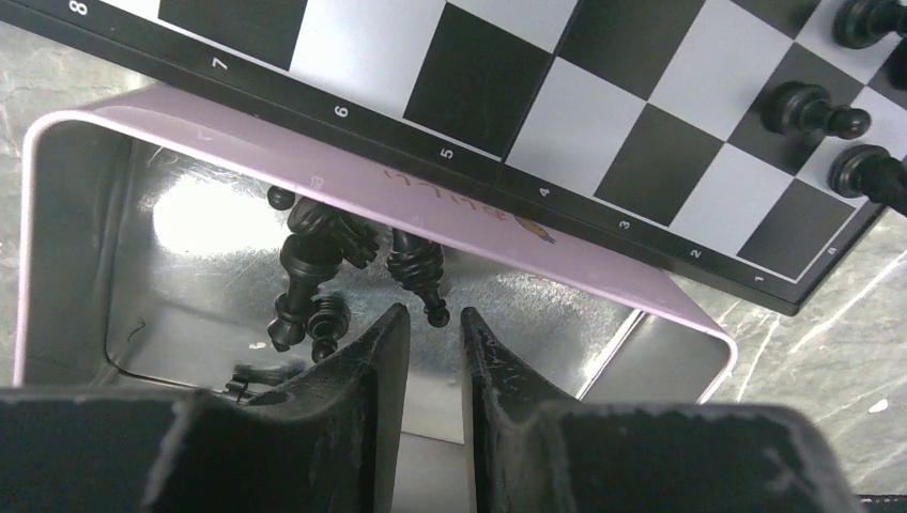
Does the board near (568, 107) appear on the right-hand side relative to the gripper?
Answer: Yep
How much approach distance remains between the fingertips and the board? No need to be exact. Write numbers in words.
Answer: Thirty-eight millimetres
